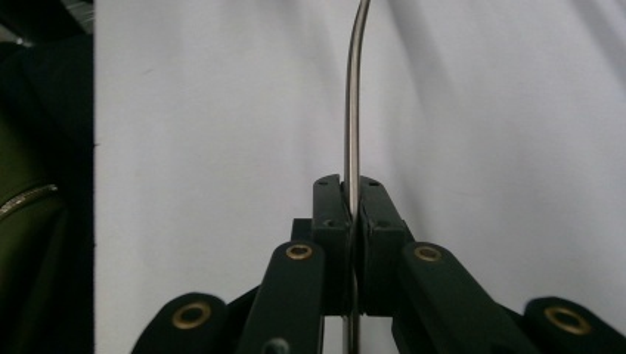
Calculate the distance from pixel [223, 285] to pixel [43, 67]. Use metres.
0.275

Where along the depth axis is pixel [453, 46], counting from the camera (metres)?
0.141

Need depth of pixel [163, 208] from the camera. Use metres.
0.138

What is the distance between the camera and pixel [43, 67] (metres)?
0.269

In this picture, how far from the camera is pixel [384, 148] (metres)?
0.133

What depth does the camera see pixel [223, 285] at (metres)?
0.126

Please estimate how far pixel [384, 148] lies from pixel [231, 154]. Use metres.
0.066

